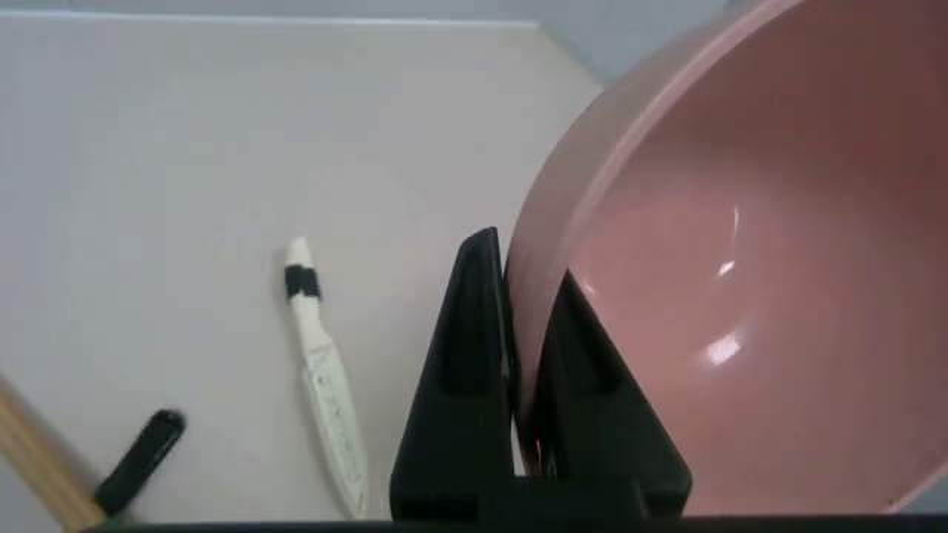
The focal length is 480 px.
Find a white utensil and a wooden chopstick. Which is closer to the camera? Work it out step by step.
White utensil: pixel (326, 378), depth: about 30.9 cm
Wooden chopstick: pixel (37, 467), depth: about 22.5 cm
Comparison: 22.5 < 30.9
Closer: wooden chopstick
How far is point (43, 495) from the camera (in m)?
0.219
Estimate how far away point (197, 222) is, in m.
0.353
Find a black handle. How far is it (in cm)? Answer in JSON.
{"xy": [142, 459], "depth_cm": 24.7}
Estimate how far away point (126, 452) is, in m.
0.251
